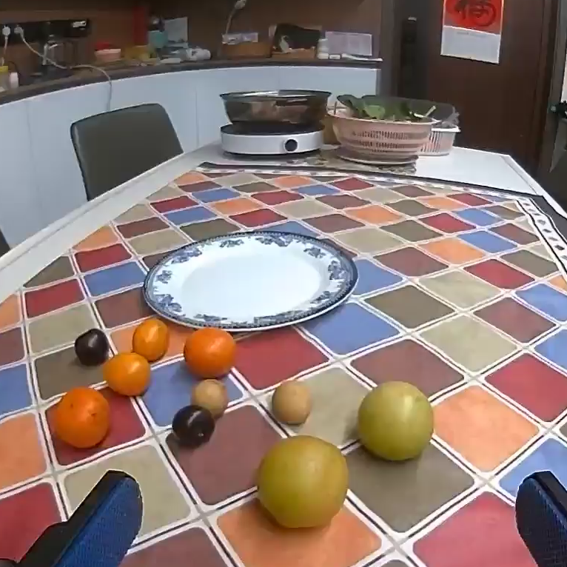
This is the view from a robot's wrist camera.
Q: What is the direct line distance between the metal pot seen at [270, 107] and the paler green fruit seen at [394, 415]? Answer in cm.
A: 84.2
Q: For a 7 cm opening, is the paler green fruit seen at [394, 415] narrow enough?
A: Yes
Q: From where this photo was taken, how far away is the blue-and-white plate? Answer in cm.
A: 46.7
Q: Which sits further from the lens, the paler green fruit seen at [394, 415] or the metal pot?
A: metal pot
